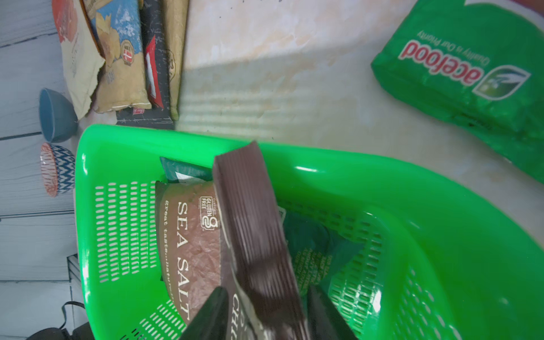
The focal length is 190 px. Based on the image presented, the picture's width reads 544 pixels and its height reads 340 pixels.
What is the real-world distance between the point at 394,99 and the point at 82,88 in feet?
1.740

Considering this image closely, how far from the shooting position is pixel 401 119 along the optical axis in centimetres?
14.2

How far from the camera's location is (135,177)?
0.255 m

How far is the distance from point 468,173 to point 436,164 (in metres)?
0.017

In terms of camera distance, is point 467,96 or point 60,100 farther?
point 60,100

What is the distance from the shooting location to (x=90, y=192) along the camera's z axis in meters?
0.230

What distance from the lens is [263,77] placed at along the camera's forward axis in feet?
0.648

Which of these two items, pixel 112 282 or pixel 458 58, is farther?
pixel 112 282

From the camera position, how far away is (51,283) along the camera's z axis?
56.6cm

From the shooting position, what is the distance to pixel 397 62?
0.121m

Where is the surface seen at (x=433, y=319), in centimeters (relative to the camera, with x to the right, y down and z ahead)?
(8.7, 6.8, 10.0)

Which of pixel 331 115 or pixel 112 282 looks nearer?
pixel 331 115

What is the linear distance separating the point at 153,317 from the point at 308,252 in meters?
0.255

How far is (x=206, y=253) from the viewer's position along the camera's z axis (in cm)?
19.5

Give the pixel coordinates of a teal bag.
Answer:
(314,238)

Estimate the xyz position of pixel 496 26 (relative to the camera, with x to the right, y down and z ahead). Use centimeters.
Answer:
(11.6, -7.4, 9.8)

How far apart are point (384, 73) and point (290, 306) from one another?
14.1 centimetres

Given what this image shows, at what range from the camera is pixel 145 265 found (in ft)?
0.954

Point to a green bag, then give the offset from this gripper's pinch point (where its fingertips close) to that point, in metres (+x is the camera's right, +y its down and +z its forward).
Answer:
(471,74), offset (0.110, -0.105, 0.009)
